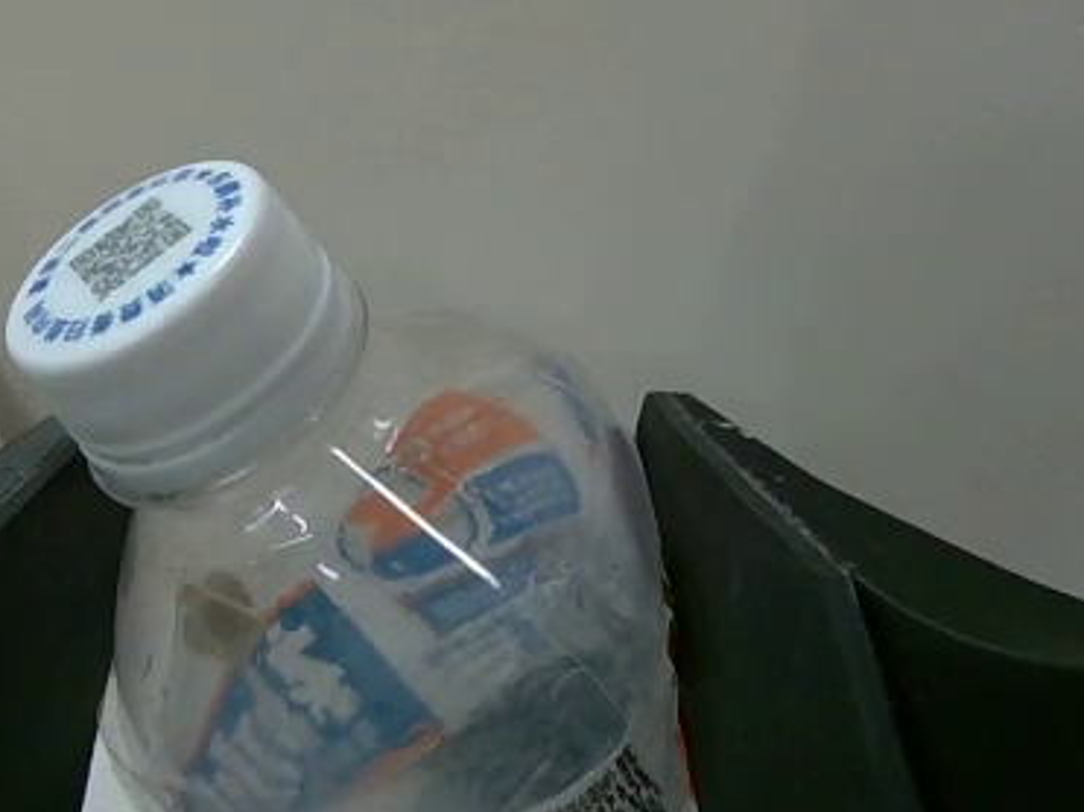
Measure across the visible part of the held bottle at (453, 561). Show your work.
Real size ≈ 5.8 cm
Opposite edges: (114, 647), (653, 511)
Size in pixels = sqrt((653 - 114)^2 + (647 - 511)^2) = 556 px
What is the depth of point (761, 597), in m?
0.10
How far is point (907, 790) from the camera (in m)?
0.07
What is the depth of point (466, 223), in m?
0.45
